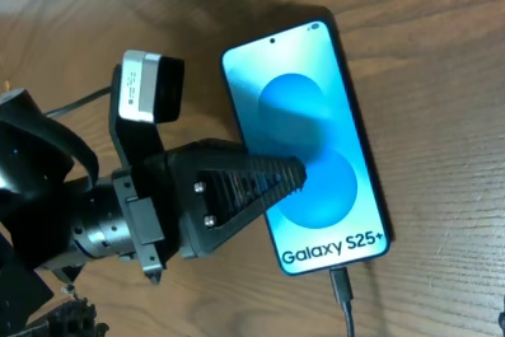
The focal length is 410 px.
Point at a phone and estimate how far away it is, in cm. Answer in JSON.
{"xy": [288, 78], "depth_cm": 27.3}
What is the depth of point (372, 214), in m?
0.27
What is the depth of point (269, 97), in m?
0.28
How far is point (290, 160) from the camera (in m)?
0.25
